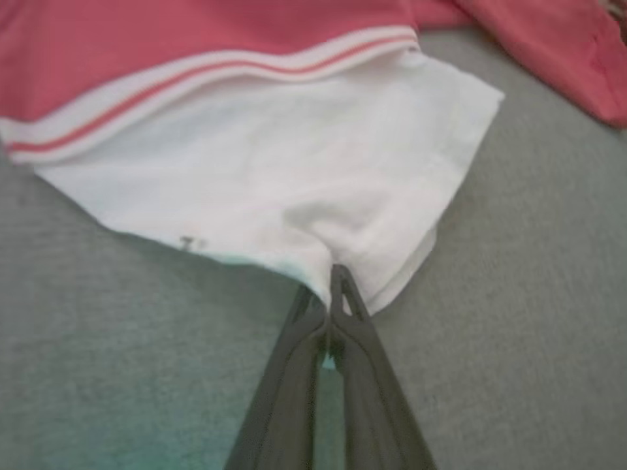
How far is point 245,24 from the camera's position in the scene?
0.135m

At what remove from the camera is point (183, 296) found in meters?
0.094

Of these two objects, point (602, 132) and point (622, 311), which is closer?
point (622, 311)

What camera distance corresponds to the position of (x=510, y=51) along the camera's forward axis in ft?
0.620

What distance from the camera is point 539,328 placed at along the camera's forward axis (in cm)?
12.9

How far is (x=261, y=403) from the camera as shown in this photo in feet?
0.198

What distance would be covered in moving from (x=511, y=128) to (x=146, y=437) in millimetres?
201

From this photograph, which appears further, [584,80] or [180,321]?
[584,80]

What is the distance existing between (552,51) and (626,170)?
3.50 inches

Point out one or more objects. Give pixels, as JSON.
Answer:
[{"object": "white sleeve", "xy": [274, 170]}]

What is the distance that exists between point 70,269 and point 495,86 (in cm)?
20.7

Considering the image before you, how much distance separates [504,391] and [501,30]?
0.643 ft

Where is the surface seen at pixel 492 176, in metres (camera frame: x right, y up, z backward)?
(0.085, 0.028, -0.147)

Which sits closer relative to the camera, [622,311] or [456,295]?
[456,295]

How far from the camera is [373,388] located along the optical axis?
0.208 ft

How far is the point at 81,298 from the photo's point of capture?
0.087 m

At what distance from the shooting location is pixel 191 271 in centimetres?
9.6

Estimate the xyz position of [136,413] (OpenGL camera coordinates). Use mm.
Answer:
(-46, -47, -82)
